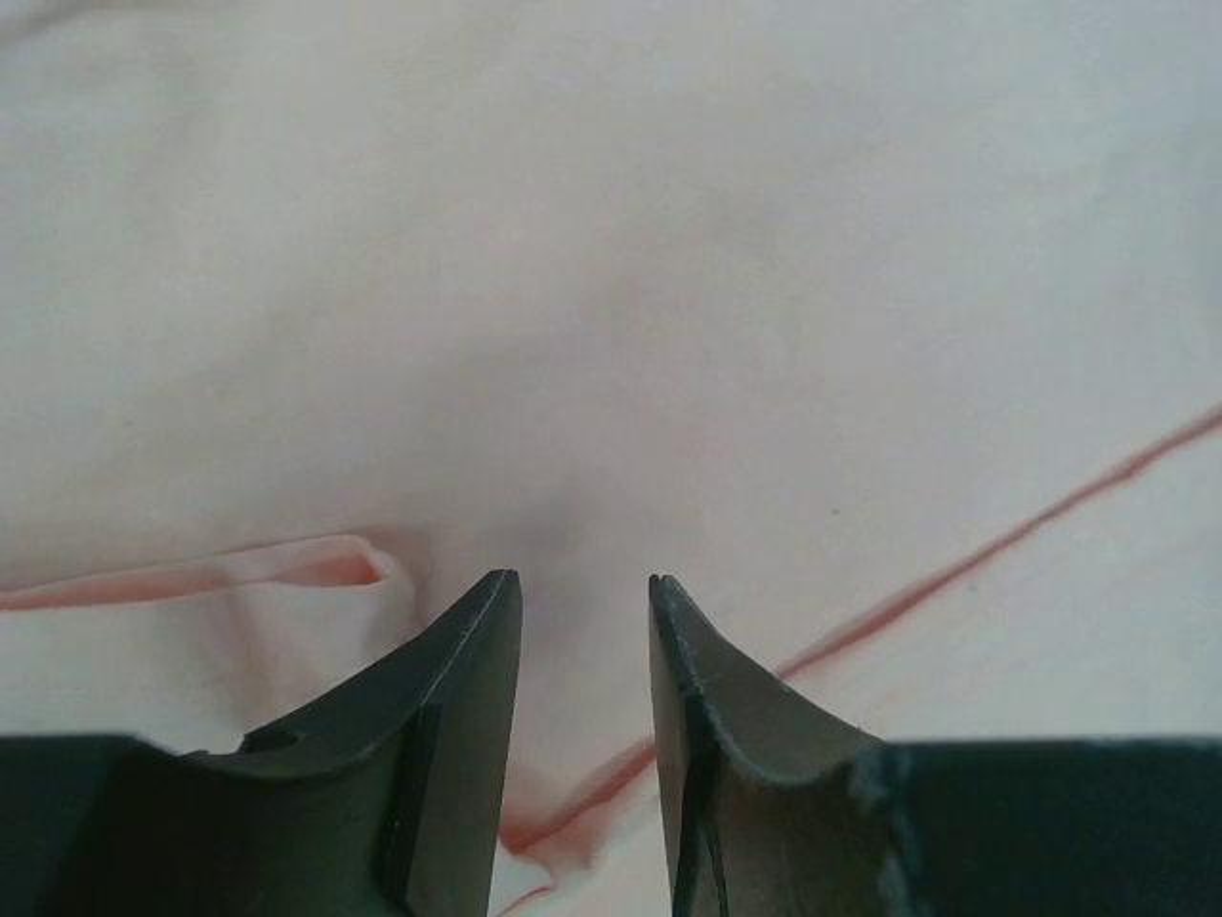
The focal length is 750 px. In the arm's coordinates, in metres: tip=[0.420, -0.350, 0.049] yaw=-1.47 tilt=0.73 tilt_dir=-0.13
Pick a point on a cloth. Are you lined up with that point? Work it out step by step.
Cloth: at (631, 287)
Spot straight below the gripper: (561, 550)
Error right in the picture: about 0.015 m
Error up in the picture: about 0.062 m
Picture right, in the arm's axes = (cos(yaw), sin(yaw)) = (cos(-1.47), sin(-1.47)) = (0.101, -0.995)
Picture up, in the arm's axes = (-sin(yaw), cos(yaw)) = (0.995, 0.101)
Move = error right * picture right + error up * picture up = 0.015 * (0.101, -0.995) + 0.062 * (0.995, 0.101) = (0.063, -0.009) m
New position = tip + move = (0.420, -0.350) + (0.063, -0.009) = (0.483, -0.359) m
Distance to move = sqrt(0.063^2 + (-0.009)^2) = 0.064 m
Lined up (within 0.02 m)? 0.064 >= 0.02, so no
